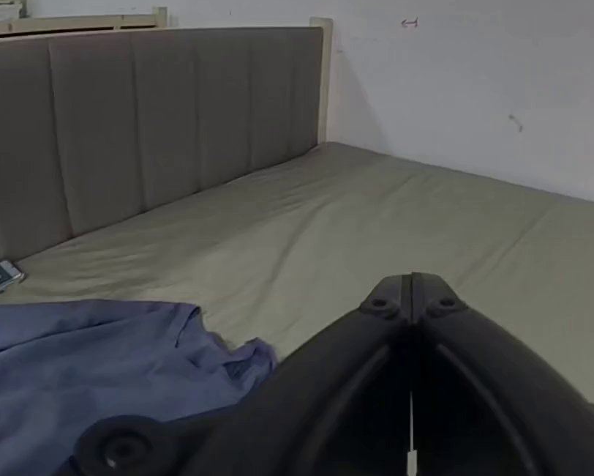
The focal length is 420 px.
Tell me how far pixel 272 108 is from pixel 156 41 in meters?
0.383

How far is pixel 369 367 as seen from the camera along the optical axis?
8.2 centimetres

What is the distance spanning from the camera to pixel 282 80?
1027 millimetres

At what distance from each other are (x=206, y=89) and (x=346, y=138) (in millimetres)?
546

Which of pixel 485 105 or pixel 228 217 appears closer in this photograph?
pixel 228 217

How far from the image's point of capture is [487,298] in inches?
23.72

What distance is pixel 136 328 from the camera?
55.3cm

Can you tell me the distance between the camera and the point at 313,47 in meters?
1.084

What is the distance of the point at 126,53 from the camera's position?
68.2cm

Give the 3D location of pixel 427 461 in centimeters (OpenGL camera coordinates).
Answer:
(3.0, -6.3, -10.3)

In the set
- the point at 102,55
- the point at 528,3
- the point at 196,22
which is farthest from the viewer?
the point at 196,22

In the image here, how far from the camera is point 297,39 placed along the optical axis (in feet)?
3.338

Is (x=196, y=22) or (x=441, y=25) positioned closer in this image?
(x=441, y=25)

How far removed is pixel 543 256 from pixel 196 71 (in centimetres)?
78.3

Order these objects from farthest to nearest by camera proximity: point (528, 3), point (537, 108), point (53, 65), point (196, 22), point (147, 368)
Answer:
point (196, 22)
point (537, 108)
point (528, 3)
point (53, 65)
point (147, 368)

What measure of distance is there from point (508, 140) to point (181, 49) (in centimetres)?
82.7

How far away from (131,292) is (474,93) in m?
0.910

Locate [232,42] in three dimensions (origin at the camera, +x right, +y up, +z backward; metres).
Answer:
(-0.161, 0.418, -0.856)

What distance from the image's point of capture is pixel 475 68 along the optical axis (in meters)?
0.928

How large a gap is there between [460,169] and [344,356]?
1114mm

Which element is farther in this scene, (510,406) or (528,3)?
(528,3)

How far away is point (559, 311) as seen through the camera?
55.2 centimetres

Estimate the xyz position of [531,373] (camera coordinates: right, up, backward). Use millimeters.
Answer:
(41, -28, -68)
